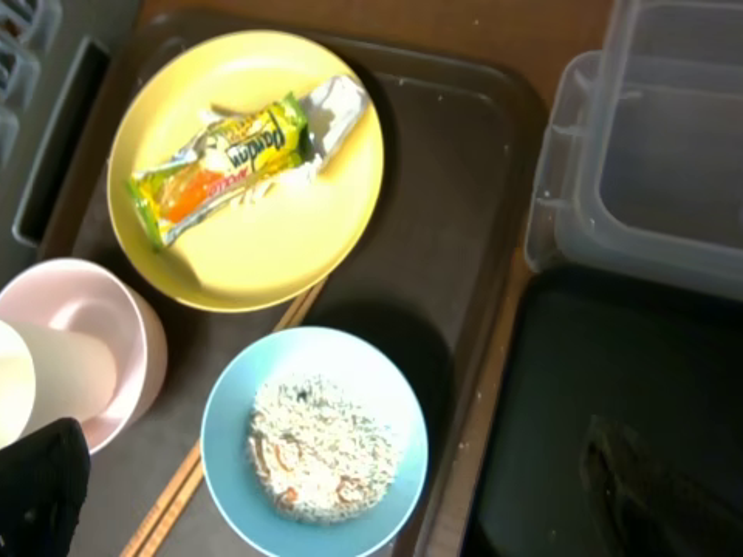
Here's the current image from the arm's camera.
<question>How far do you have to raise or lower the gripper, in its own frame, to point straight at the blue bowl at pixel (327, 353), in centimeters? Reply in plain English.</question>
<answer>The TCP, moving up or down in the end effector's frame to center on the blue bowl at pixel (327, 353), needs to go 8.9 cm down.</answer>
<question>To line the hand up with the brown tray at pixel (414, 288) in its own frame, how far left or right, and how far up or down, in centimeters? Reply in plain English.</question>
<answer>To center the brown tray at pixel (414, 288) on the tool axis, the gripper moves 5.3 cm right and 6.2 cm down.</answer>
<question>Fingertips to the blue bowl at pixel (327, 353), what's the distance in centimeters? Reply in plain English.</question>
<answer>The fingertips are 19.4 cm from the blue bowl at pixel (327, 353).</answer>
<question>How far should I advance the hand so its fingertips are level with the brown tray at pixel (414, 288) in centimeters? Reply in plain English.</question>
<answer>That'd be 20.3 cm.</answer>
